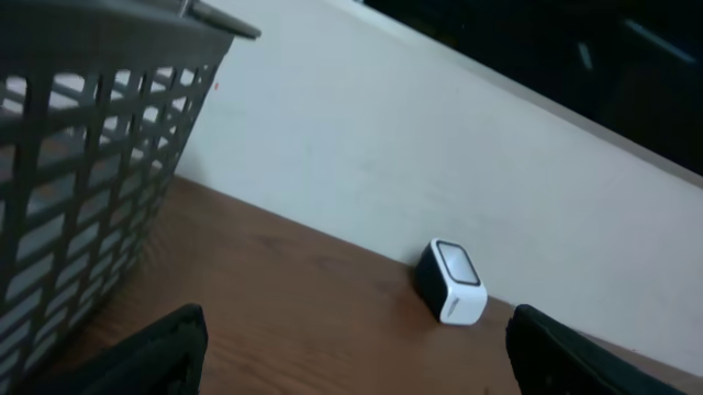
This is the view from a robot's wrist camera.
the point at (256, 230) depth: 58 cm
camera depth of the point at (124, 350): 7 cm
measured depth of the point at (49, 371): 27 cm
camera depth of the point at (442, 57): 58 cm
